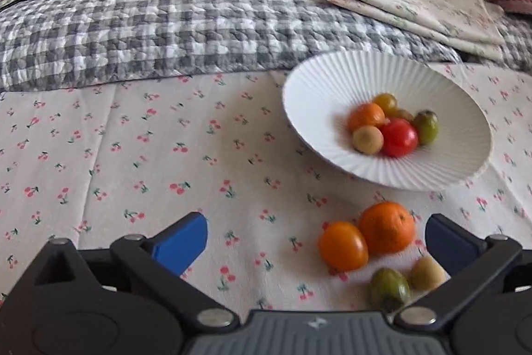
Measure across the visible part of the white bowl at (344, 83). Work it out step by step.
True size ≈ 21.1 cm
Opposite edges: (283, 86), (490, 153)
Size in the image = √((490 − 283)² + (153 − 86)²) = 218 px
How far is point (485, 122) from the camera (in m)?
0.34
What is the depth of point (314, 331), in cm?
5.7
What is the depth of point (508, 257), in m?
0.08
